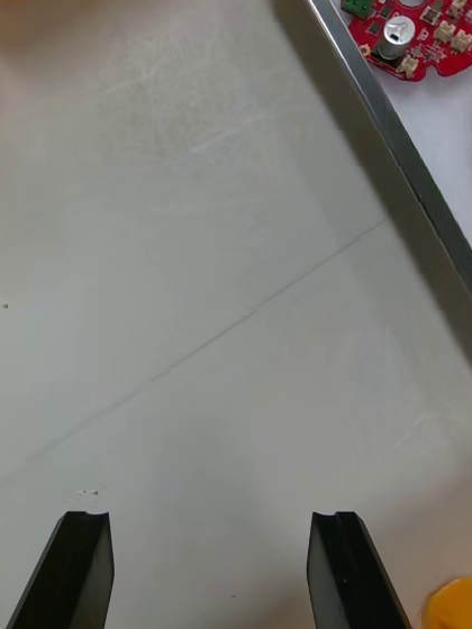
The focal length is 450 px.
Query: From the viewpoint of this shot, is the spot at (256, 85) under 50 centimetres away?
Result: Yes.
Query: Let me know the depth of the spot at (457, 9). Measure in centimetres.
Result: About 23.9 centimetres.
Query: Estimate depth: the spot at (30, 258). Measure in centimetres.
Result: About 24.6 centimetres.
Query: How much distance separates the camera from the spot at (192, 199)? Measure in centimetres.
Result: About 25.4 centimetres.
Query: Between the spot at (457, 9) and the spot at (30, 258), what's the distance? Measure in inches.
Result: About 10.6 inches.
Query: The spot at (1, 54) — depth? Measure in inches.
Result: About 9.3 inches.
